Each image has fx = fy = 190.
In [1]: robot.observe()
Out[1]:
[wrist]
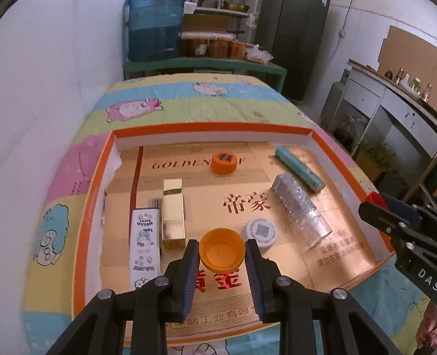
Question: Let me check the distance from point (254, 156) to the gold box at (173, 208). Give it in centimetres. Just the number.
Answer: 14.0

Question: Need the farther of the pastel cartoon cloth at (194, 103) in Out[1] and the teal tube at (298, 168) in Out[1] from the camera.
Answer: pastel cartoon cloth

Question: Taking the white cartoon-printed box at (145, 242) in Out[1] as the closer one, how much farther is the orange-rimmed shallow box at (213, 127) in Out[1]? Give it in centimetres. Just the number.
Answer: 11.4

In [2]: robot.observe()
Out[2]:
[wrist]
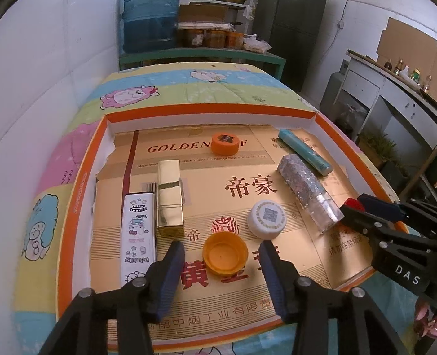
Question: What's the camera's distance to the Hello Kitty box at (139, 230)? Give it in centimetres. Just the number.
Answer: 11.9

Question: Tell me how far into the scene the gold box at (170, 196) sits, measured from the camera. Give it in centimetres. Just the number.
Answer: 13.3

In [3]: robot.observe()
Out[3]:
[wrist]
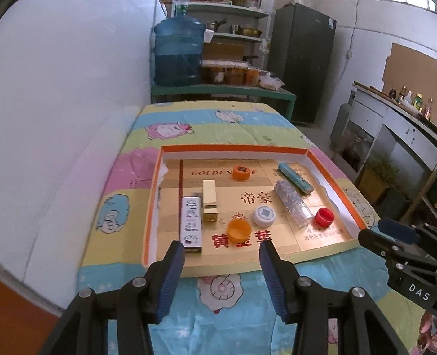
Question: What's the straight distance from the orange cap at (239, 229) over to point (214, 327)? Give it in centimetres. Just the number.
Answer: 12.2

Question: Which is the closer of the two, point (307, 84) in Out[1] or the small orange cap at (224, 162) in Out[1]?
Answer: small orange cap at (224, 162) in Out[1]

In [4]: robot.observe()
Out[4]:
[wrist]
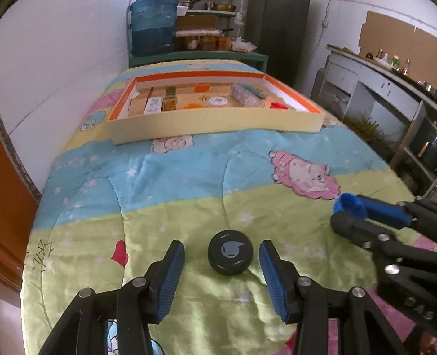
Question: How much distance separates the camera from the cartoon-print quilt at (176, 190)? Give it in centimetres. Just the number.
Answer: 16.0

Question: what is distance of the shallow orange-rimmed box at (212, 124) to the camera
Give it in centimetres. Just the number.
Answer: 22.4

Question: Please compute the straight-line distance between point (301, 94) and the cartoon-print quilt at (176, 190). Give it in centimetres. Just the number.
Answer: 251.8

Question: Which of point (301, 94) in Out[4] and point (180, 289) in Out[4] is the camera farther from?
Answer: point (301, 94) in Out[4]

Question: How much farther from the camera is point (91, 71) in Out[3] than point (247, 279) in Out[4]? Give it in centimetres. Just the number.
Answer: 11.5

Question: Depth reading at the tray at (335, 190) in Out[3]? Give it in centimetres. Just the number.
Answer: 29.1

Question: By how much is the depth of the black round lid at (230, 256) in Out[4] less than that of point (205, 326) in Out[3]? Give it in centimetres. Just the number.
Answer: 2.9

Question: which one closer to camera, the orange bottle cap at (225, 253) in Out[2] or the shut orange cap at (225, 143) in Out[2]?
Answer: orange bottle cap

